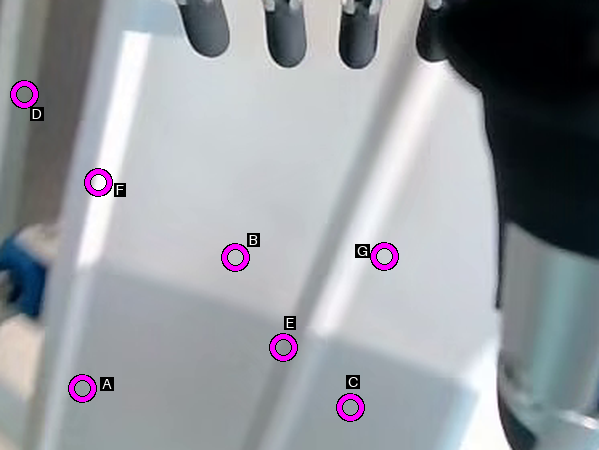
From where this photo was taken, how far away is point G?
About 9 inches.
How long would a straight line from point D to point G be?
About 23 inches.
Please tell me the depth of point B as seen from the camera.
About 10 inches.
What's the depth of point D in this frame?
About 25 inches.
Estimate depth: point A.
About 12 inches.
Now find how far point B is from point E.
About 2 inches.
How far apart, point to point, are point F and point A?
About 5 inches.
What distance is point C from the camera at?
About 9 inches.
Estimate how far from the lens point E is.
About 10 inches.
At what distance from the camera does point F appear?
About 11 inches.
